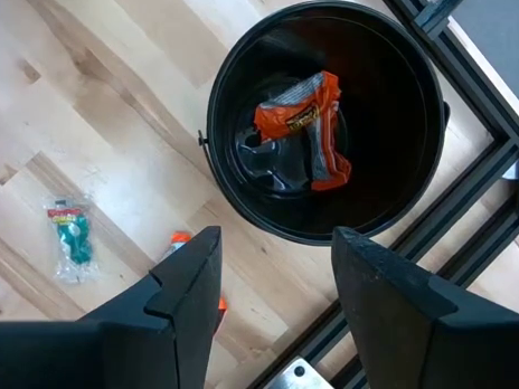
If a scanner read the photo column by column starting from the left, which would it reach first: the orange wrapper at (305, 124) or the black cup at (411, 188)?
The orange wrapper.
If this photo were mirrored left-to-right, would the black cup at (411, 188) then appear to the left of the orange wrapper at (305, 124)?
Yes.
